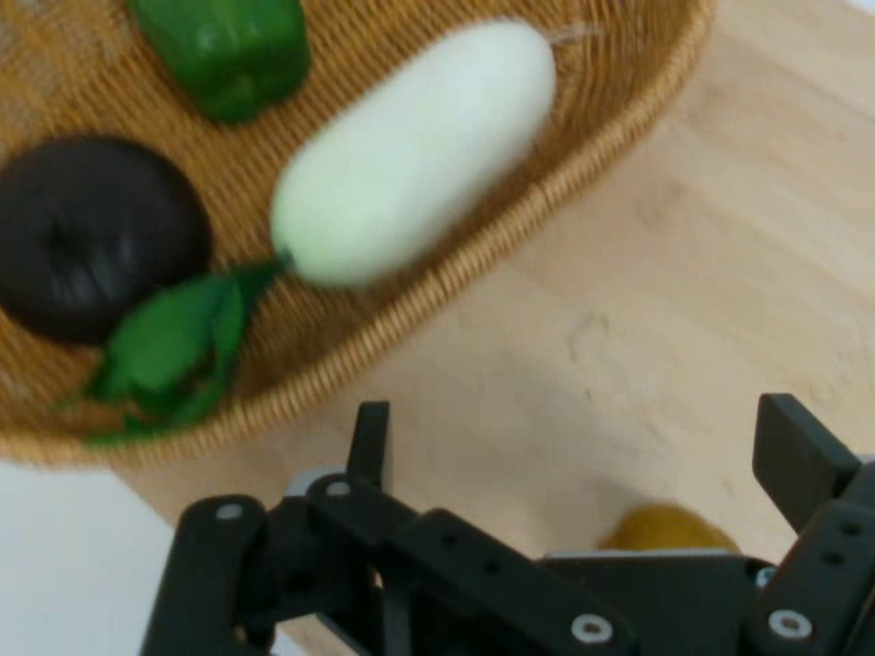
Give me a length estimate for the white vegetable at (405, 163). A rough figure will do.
127 millimeters
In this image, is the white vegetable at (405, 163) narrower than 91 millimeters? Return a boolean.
True
